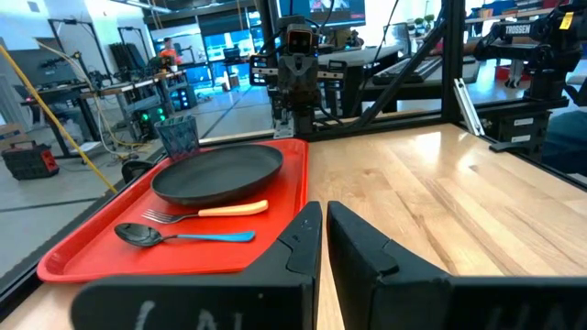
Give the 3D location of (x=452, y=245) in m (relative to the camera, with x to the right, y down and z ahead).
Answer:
(0.180, 0.088, 0.339)

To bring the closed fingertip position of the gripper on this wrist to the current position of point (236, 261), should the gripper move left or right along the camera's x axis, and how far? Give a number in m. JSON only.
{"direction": "left", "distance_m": 0.085}

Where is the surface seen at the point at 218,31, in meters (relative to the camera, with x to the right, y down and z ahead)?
(-1.350, -2.392, 5.167)

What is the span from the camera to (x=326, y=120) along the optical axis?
2.804 ft

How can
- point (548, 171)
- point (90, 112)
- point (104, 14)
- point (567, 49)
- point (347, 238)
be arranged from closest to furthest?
point (347, 238) < point (548, 171) < point (567, 49) < point (90, 112) < point (104, 14)

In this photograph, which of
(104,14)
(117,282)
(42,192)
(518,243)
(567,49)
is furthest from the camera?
(104,14)

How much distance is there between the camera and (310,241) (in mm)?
74

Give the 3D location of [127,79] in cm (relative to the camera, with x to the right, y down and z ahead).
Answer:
(-244.1, -129.5, 428.3)

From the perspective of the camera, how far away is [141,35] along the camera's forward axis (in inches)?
204.27

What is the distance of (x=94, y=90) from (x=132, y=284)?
4.34 meters

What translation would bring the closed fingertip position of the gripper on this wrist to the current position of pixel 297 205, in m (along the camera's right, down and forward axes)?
(-0.008, 0.040, 0.360)

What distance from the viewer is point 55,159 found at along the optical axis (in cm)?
408.3

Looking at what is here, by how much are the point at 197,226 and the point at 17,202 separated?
3869mm

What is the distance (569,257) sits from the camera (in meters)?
0.30

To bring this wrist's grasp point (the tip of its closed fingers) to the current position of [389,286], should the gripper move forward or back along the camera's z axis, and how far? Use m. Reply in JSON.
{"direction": "back", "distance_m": 0.056}

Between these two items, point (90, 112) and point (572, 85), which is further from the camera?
point (90, 112)

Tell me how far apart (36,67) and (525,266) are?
4.85 meters

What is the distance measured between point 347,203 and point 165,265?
0.27 m

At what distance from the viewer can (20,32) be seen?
160.59 inches

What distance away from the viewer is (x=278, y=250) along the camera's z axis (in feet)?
0.23

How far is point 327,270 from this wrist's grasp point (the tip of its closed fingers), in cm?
24.4

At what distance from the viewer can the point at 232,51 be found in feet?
17.18

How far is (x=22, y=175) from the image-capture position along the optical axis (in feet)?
11.94

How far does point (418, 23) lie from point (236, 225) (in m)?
4.62

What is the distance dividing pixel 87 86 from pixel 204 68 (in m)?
2.06

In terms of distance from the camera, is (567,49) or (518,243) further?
(567,49)

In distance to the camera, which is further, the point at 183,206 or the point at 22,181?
the point at 22,181
